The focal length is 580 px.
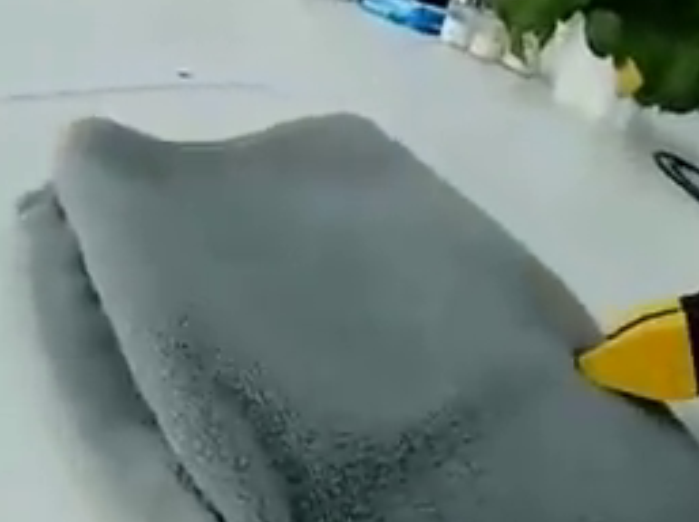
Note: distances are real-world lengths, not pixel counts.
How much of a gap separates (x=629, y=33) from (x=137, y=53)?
50.9 centimetres

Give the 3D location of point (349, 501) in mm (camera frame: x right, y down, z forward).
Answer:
(1, 56, 127)

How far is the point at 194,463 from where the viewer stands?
125 millimetres

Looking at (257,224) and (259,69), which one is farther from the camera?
(259,69)

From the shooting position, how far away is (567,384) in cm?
18.5

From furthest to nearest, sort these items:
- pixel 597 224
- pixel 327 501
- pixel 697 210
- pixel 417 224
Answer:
pixel 697 210 → pixel 597 224 → pixel 417 224 → pixel 327 501

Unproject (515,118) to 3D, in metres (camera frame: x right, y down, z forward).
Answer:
(0.162, -0.141, 0.537)

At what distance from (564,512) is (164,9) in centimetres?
62.3

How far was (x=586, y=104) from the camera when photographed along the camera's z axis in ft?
2.265

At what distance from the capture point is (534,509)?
13.8cm

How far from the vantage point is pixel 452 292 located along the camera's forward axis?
0.214 metres

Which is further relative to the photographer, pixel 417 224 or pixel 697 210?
pixel 697 210

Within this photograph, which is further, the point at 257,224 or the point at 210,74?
the point at 210,74

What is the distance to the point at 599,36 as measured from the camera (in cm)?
56.9

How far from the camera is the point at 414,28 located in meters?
0.833

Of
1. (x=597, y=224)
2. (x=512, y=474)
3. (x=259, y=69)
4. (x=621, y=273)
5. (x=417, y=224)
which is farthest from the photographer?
(x=259, y=69)

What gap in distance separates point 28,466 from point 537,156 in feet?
1.410

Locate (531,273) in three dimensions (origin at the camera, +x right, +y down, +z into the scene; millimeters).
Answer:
(79, 4, 242)

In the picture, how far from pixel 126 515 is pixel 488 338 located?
130 mm

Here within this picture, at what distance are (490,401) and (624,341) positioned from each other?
0.059 metres

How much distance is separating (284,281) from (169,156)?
0.282 feet

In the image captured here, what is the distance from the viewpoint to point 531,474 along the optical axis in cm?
14.8

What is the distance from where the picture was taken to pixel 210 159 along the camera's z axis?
24.6cm
